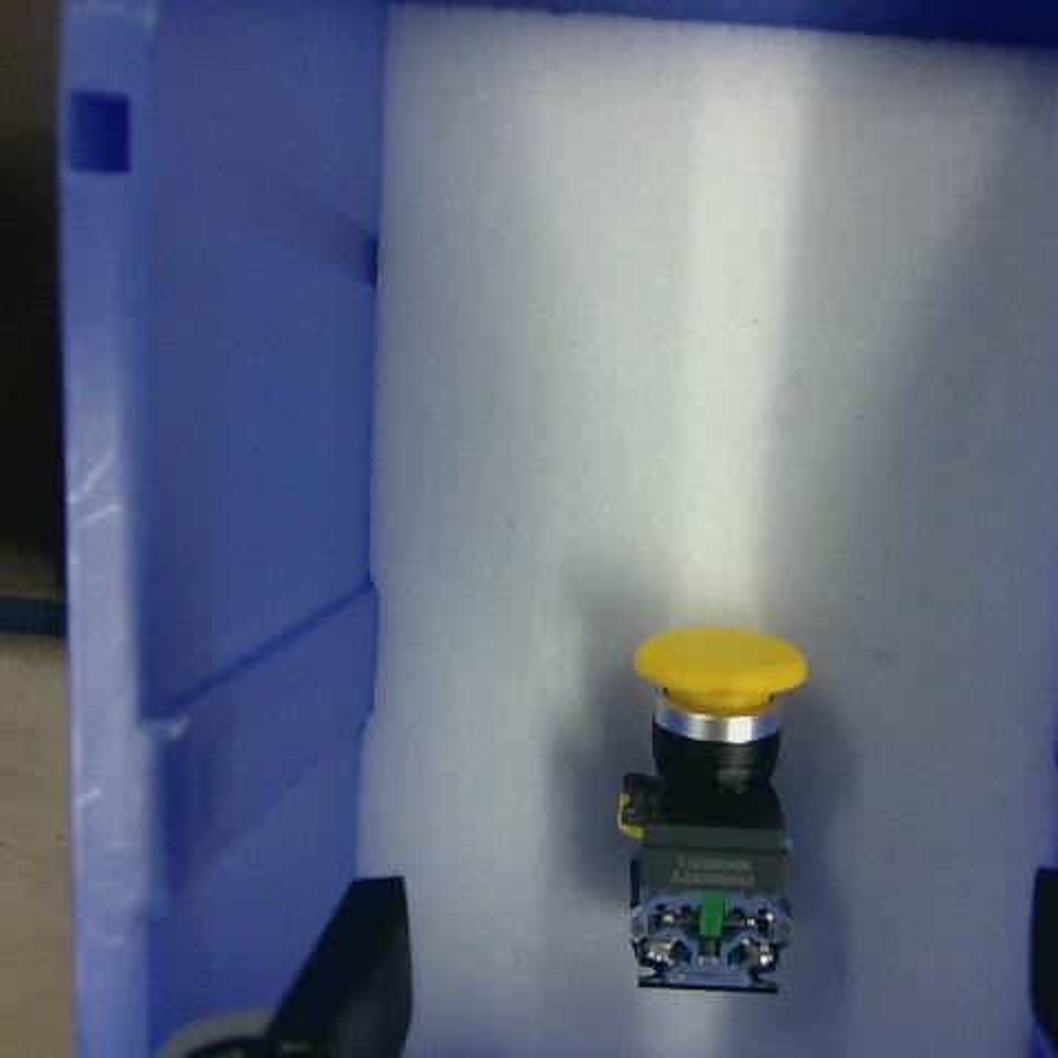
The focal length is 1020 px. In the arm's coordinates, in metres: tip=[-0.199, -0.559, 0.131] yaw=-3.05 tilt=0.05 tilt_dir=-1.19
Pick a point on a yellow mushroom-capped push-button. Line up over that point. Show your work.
Yellow mushroom-capped push-button: at (710, 671)
Spot straight below the gripper: (700, 780)
Gap right in the picture ≈ 0.002 m
Gap up in the picture ≈ 0.025 m
Picture right, in the arm's axes = (cos(yaw), sin(yaw)) = (cos(-3.05), sin(-3.05)) = (-0.996, -0.091)
Picture up, in the arm's axes = (-sin(yaw), cos(yaw)) = (0.091, -0.996)
Move = gap right × picture right + gap up × picture up = 0.002 × (-0.996, -0.091) + 0.025 × (0.091, -0.996) = (0.000, -0.025) m
Goal = tip + move = (-0.199, -0.559) + (0.000, -0.025) = (-0.199, -0.584) m
Length of the move = √(0.000² + (-0.025)²) = 0.025 m
Lined up to begin with (within 0.02 m)? 0.025 ≥ 0.02, so no
